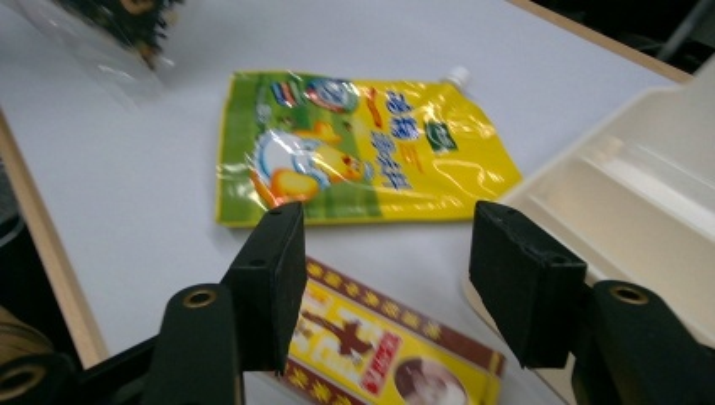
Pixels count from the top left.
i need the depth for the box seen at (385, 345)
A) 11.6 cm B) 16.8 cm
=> B)
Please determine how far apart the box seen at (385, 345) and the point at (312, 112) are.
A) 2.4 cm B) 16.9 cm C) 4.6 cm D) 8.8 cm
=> B)
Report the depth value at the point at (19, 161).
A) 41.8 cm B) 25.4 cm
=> B)
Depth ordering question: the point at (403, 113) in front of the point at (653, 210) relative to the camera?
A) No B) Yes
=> A)
